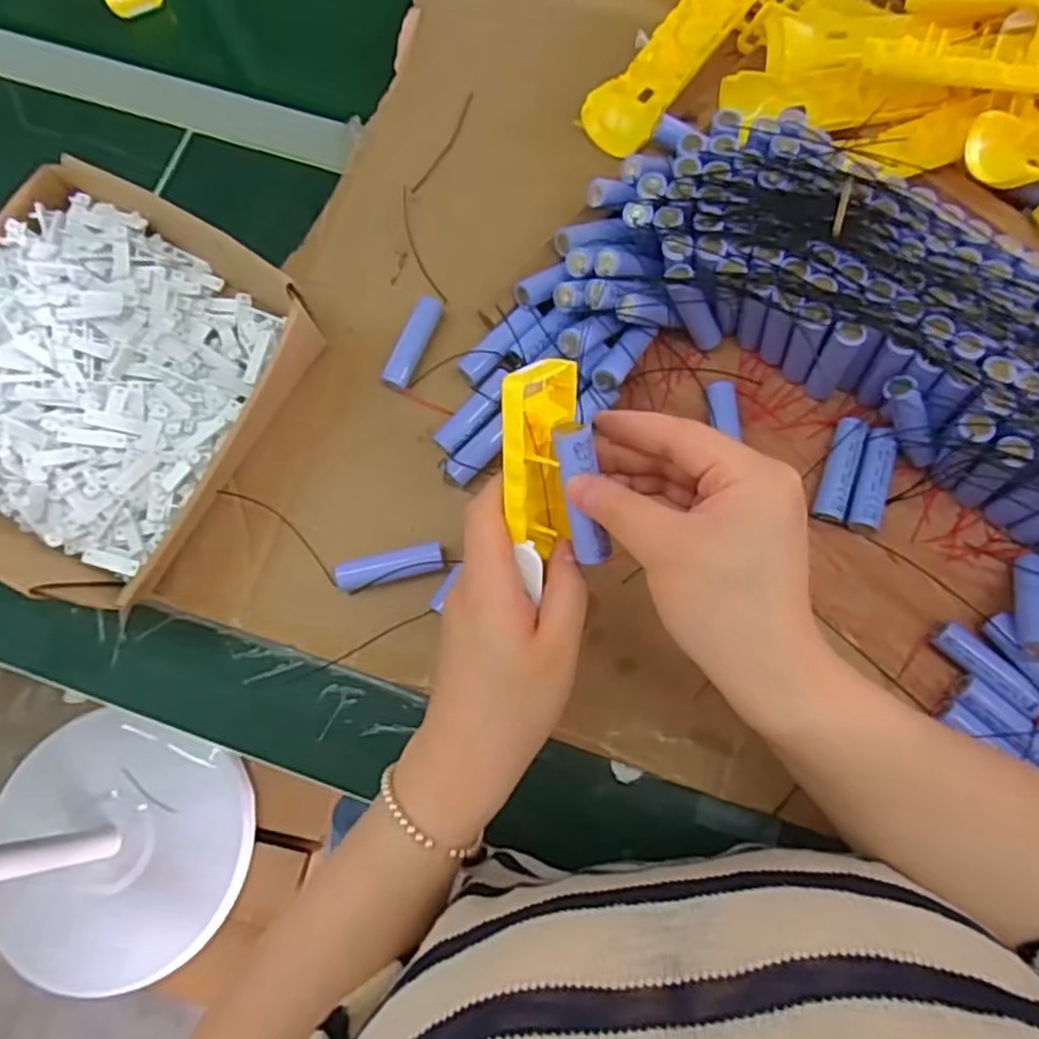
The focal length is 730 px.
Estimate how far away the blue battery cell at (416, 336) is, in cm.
48.7
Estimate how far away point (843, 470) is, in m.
0.44
